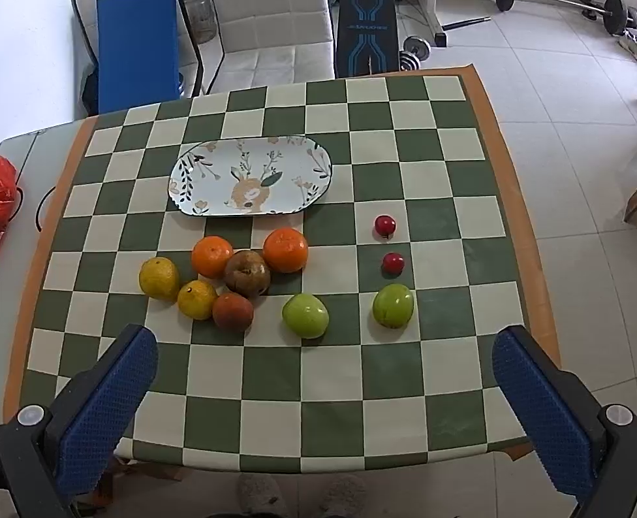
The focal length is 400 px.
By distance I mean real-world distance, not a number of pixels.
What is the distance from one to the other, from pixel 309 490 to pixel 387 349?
77.5 centimetres

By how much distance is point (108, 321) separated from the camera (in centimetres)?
57.1

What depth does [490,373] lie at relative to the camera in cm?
49.1

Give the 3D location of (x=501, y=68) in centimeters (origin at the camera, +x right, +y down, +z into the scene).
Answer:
(94.8, -95.6, 174.4)

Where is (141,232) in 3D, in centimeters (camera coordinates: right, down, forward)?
(-30.0, -3.9, 63.6)

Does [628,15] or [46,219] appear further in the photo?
[628,15]

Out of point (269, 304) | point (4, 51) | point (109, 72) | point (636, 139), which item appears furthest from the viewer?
point (636, 139)

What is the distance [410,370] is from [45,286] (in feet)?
2.048

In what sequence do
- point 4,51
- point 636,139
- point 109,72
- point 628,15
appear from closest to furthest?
1. point 4,51
2. point 109,72
3. point 636,139
4. point 628,15

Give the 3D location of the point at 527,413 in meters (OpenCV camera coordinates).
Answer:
(0.054, 0.042, 0.090)

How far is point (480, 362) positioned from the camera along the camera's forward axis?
1.639 ft

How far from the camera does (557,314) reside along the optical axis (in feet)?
3.978

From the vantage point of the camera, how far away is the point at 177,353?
543 millimetres

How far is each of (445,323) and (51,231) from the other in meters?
0.711

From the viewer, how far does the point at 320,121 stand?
70.3cm

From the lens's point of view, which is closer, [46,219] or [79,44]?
[46,219]

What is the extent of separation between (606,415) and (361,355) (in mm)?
462

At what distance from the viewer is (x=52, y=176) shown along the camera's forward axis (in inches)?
28.35

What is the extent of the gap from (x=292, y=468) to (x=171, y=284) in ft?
0.992

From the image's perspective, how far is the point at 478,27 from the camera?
191.5 cm

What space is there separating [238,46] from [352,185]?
95.2 cm

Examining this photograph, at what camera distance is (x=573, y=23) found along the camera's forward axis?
1935mm

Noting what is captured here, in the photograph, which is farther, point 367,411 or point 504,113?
point 504,113
